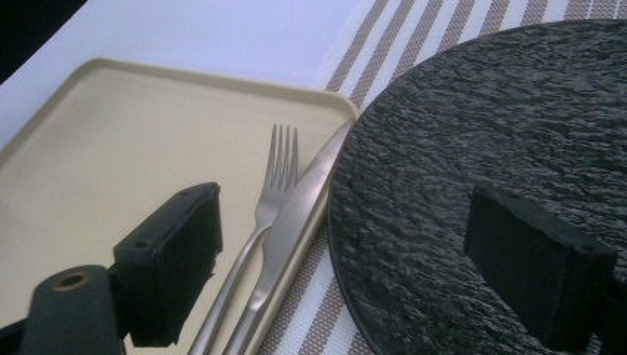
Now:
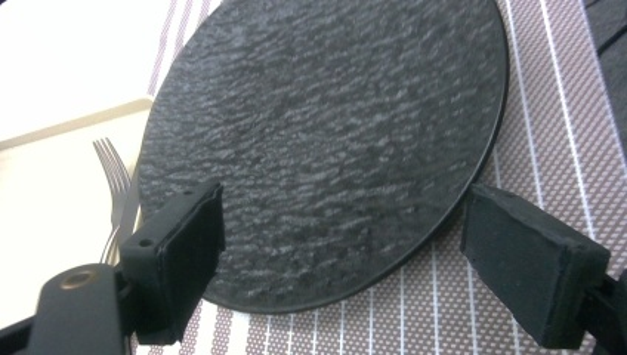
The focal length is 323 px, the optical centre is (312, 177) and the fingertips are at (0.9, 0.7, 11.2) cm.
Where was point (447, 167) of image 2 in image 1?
out of view
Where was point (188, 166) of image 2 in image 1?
[391, 206]
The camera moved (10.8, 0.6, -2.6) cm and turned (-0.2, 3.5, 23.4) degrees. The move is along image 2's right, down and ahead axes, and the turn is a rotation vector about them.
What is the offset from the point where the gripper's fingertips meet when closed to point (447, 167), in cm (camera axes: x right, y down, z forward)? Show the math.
Same point in image 1: out of view, so can't triangulate
Depth ~ 12.1 cm
Right of the camera = (x - centre x) * depth / focal length = (447 - 312) * 12.1 / 323 = 5.1 cm
Down from the camera = (y - centre y) * depth / focal length = (167 - 177) * 12.1 / 323 = -0.4 cm
From the fingertips = (right, down, depth) - fingertips = (5.1, -0.4, 12.1) - (0.9, 0.7, 11.2) = (4.2, -1.1, 0.9) cm
Would the fingertips close on that exact spot? maybe
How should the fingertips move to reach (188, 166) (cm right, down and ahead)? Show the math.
Same point in image 1: (391, 206)
Lens distortion: small
Without the rotation = (391, 206) rotated by (0.2, -3.5, -23.4) degrees = (376, 175)
Disparity in x = 376 - 188 = 188 px
Pixels from centre = 376 - 312 = 64 px
Depth = (focal length * move right - pixels from centre * move ahead) / disparity = (323 * 10.8 - 64 * (-2.6)) / 188 = (3488.4 - (-166.4)) / 188 = 3654.8 / 188 = 19.4 cm
Right of the camera = (x - centre x) * depth / focal length = (188 - 312) * 19.4 / 323 = -7.4 cm
Down from the camera = (y - centre y) * depth / focal length = (166 - 177) * 19.4 / 323 = -0.7 cm
From the fingertips = (right, down, depth) - fingertips = (-7.4, -0.7, 19.4) - (0.9, 0.7, 11.2) = (-8.3, -1.4, 8.2) cm
Would the fingertips close on that exact spot? no
